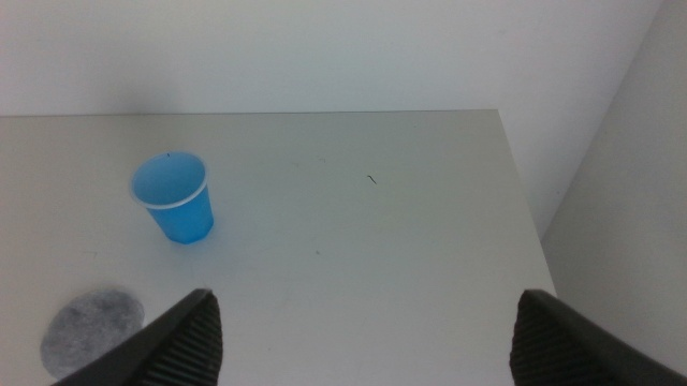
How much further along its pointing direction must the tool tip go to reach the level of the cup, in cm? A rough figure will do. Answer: approximately 37 centimeters
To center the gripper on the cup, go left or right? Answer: left
